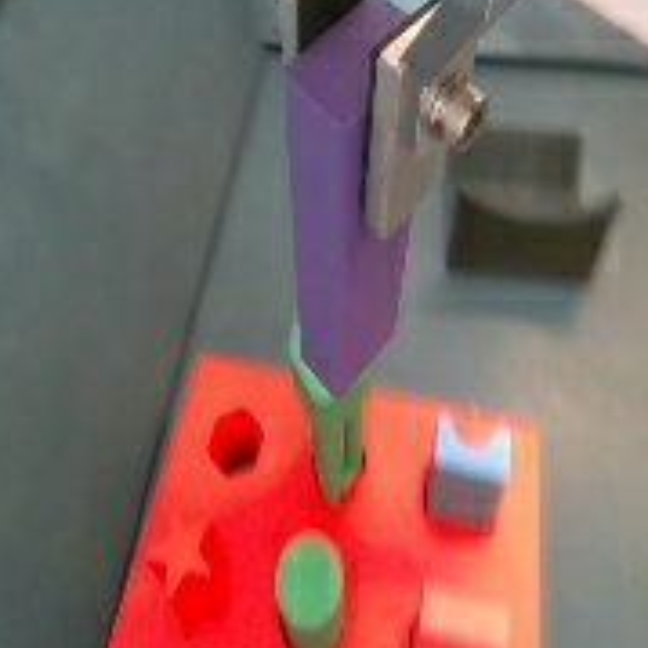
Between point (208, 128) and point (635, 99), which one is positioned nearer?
point (208, 128)

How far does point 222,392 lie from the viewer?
387mm

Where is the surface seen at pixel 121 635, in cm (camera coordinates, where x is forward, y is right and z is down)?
(32.3, -11.3, 13.0)

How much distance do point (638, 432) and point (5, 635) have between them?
1.393 feet

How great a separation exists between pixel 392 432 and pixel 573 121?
353 millimetres

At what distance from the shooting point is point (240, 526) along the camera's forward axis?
34.7cm

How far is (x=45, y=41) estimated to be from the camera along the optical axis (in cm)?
42.1

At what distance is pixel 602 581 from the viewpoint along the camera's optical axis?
1.222 ft

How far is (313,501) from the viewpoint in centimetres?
35.2

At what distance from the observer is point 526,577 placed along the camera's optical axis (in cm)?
32.7

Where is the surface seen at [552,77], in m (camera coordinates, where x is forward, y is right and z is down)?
(0.596, 0.245, -0.198)

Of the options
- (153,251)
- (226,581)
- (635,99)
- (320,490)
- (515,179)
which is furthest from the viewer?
(635,99)

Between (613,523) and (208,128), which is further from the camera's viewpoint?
(208,128)

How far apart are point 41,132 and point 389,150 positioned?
0.367 metres

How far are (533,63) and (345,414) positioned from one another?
0.459 meters

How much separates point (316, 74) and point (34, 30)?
14.90 inches

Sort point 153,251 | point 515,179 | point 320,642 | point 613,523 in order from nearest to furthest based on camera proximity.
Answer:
point 320,642
point 613,523
point 153,251
point 515,179

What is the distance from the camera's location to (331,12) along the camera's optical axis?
137mm

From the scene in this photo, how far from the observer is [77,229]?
1.345 feet

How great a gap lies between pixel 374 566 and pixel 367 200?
23.4 centimetres

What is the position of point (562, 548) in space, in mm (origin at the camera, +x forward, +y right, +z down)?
(382, 158, 111)

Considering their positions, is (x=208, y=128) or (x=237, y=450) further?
(x=208, y=128)

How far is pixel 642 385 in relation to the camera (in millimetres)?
432
